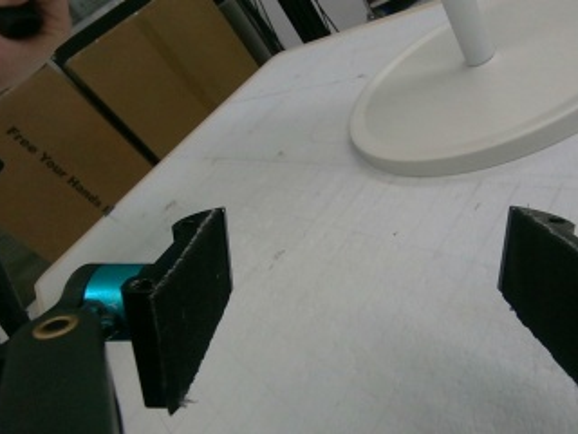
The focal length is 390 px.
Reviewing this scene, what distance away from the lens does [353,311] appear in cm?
18.8

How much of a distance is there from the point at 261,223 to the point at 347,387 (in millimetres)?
163

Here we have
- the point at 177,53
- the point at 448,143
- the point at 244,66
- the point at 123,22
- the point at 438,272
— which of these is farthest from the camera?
the point at 244,66

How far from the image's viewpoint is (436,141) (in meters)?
0.223

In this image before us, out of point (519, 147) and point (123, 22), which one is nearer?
point (519, 147)

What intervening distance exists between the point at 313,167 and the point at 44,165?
176.4cm

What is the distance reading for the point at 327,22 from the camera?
1.448 meters

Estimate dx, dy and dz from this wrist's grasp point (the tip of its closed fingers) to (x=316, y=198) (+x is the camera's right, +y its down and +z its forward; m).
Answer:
(0.002, -0.020, 0.170)

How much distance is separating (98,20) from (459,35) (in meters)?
2.041

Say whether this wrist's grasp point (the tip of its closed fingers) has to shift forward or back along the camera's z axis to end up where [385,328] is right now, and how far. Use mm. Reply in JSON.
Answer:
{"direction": "forward", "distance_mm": 59}

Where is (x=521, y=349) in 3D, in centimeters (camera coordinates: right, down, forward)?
(8.1, 4.7, 13.0)

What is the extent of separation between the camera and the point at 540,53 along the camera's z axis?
0.222 meters

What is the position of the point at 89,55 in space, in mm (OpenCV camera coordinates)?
(-839, -685, 1734)

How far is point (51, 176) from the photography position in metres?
1.752

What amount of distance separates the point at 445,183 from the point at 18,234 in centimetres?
194.9

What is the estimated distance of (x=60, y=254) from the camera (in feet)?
5.988

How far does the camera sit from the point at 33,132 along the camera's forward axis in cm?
169.6

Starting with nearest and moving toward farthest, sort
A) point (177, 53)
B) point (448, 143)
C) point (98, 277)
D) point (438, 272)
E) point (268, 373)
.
point (98, 277)
point (438, 272)
point (268, 373)
point (448, 143)
point (177, 53)

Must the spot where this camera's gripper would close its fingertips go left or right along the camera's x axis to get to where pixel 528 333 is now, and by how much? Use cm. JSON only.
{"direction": "right", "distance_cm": 6.6}

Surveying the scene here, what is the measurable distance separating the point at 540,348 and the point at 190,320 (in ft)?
0.384

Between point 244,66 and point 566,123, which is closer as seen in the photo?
point 566,123

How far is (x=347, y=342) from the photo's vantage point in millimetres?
178

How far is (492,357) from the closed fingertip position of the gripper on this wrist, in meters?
0.073

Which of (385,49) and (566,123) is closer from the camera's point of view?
(566,123)

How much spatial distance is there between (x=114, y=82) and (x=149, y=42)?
0.234 meters

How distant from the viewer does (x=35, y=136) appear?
1.700 meters

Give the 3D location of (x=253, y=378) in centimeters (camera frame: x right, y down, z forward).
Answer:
(-1.7, 8.0, 19.7)
